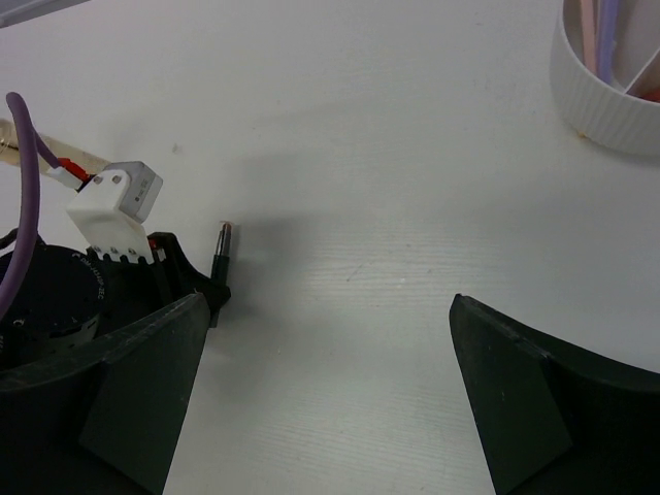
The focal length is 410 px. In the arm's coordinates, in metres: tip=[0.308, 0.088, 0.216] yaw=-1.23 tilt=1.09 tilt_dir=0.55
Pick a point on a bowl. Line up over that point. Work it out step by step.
Bowl: pixel (608, 103)
Where the gripper would land: (425, 316)
Error right in the picture ≈ 0.132 m
Error up in the picture ≈ 0.126 m
Picture right, in the arm's axes = (cos(yaw), sin(yaw)) = (cos(-1.23), sin(-1.23)) = (0.334, -0.942)
Picture up, in the arm's axes = (-sin(yaw), cos(yaw)) = (0.942, 0.334)
Move = error right × picture right + error up × picture up = 0.132 × (0.334, -0.942) + 0.126 × (0.942, 0.334) = (0.163, -0.082) m
New position = tip + move = (0.308, 0.088) + (0.163, -0.082) = (0.471, 0.006) m
Length of the move = √(0.163² + (-0.082)²) = 0.182 m
Lined up already (within 0.02 m)? 0.182 ≥ 0.02, so no
